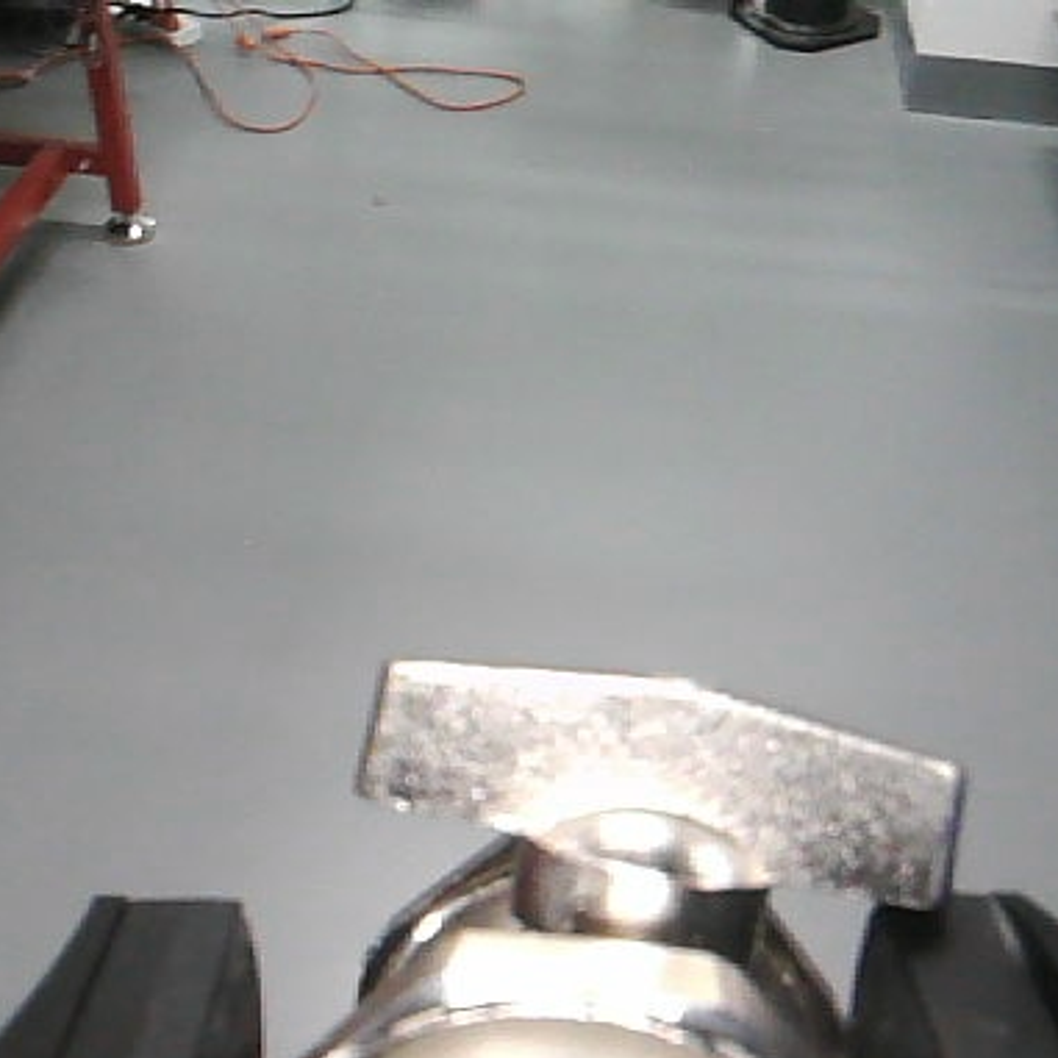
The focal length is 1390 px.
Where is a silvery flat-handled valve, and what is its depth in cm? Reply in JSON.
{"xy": [645, 778], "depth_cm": 10.9}
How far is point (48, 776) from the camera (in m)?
1.473
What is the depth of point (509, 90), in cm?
269.4
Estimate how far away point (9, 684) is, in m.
1.561
